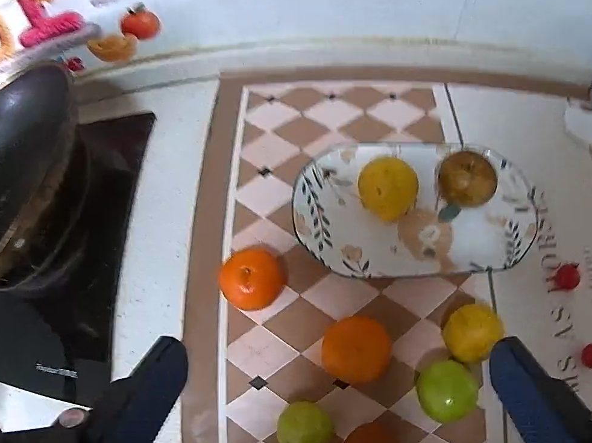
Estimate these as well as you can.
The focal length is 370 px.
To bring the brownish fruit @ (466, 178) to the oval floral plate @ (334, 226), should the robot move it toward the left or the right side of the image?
left
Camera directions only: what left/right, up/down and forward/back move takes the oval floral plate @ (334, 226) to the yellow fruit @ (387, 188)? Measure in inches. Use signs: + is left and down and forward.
[-2.0, -1.5, -1.5]
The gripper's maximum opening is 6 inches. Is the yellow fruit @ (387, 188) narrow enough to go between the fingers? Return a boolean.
True
